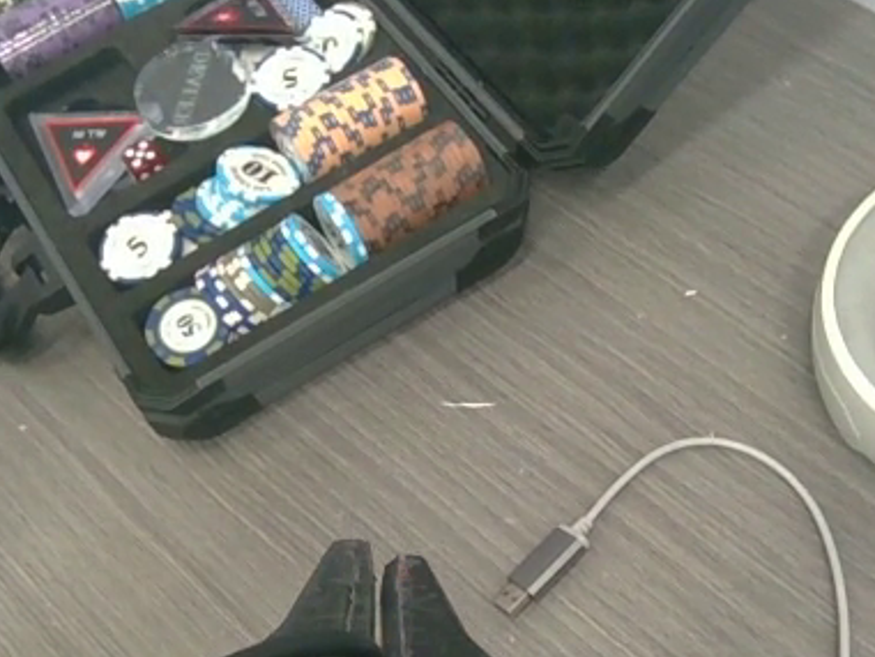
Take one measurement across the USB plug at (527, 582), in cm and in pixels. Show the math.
Physical span ≈ 4.7 cm
Edge pixels: (501, 610), (577, 533)
Span in the image = √((577 - 501)² + (610 - 533)²) = 108 px
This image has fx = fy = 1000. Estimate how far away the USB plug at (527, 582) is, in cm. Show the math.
Distance = focal length × physical span / span in the image = 1000 × 4.7 / 108 = 43.5 cm
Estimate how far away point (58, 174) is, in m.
0.496
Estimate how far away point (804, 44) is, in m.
0.544
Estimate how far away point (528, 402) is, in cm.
47.3
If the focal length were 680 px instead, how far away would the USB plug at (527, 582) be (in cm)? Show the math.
Distance = focal length × physical span / span in the image = 680 × 4.7 / 108 = 29.6 cm
